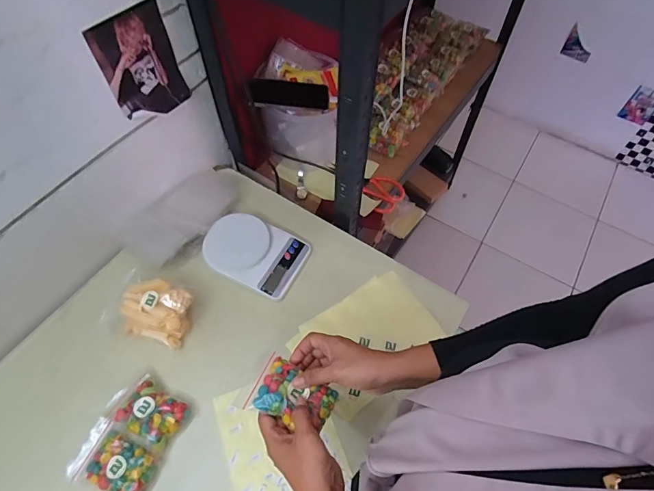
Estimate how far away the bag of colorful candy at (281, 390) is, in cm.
50.2
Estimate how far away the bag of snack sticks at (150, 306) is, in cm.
67.2
